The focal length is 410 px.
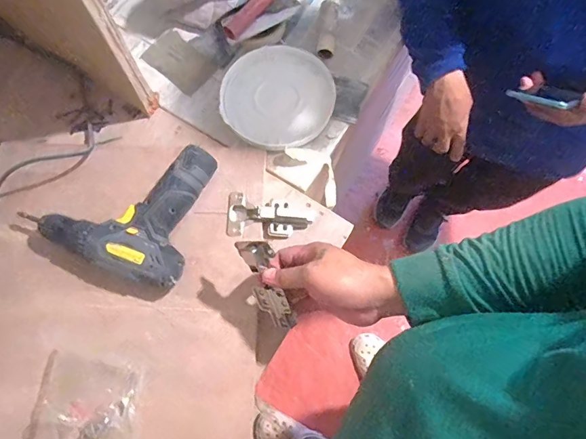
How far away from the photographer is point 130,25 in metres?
0.670

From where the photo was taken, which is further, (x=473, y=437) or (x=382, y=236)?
(x=382, y=236)

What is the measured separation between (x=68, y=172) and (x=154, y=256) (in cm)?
20.8

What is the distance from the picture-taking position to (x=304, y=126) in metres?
0.615

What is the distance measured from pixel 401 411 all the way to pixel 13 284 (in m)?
0.496

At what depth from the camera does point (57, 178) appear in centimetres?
58.2

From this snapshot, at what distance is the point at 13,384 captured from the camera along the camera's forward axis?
1.606ft

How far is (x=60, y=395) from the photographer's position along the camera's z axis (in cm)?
46.7

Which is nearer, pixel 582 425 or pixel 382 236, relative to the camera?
pixel 582 425

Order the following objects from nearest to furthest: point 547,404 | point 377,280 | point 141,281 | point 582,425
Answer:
point 582,425
point 547,404
point 377,280
point 141,281

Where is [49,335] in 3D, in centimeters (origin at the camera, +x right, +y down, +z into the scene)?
(-30.0, 14.3, 50.8)

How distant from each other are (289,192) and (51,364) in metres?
0.366

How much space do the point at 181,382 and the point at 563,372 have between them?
0.407 m

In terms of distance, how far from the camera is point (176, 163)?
541mm

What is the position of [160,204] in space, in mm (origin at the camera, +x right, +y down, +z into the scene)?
(-167, -19, 518)

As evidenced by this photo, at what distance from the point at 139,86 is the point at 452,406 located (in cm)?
53.4

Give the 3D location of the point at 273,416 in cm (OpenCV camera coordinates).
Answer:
(-6.1, 61.9, 128.9)

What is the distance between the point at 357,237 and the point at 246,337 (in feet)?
3.241

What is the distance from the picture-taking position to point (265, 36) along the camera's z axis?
2.184 feet

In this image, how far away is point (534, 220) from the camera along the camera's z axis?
38.0cm

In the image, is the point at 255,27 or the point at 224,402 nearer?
the point at 224,402

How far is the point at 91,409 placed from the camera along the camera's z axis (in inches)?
18.37

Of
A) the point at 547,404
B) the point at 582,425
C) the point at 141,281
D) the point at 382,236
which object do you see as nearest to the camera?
the point at 582,425
